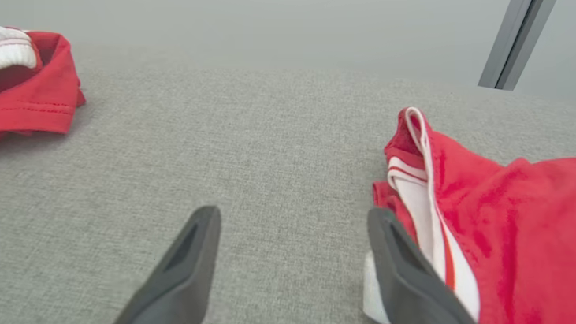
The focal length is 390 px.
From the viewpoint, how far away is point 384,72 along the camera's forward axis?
2.181 feet

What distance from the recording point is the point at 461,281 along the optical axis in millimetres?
137

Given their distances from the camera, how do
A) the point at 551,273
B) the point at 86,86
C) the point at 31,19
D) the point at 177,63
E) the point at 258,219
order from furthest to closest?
the point at 31,19 → the point at 177,63 → the point at 86,86 → the point at 258,219 → the point at 551,273

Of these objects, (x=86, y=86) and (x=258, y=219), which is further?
(x=86, y=86)

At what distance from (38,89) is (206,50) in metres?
0.50

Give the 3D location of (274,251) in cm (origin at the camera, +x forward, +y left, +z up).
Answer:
(18.3, 0.6, -4.3)

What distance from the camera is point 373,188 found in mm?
218

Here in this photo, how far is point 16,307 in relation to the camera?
158 mm

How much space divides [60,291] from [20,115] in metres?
0.12

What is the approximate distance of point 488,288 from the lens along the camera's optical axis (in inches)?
5.66

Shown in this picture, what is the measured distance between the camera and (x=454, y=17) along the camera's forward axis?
60.0 centimetres

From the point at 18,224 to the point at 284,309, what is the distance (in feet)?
0.47

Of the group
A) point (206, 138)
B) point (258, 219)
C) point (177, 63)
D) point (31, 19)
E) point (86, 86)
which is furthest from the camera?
point (31, 19)

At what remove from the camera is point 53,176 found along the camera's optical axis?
8.84 inches

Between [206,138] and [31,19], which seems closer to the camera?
[206,138]

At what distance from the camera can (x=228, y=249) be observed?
0.603 feet

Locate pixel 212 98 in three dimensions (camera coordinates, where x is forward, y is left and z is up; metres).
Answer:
(0.309, 0.059, 0.049)

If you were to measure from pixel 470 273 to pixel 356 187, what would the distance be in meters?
0.09

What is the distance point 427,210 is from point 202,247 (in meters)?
0.12

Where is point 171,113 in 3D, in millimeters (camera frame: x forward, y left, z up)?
(286, 84, 34)

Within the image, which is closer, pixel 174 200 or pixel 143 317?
pixel 143 317

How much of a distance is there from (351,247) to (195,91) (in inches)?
7.76

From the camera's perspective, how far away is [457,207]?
17.7cm
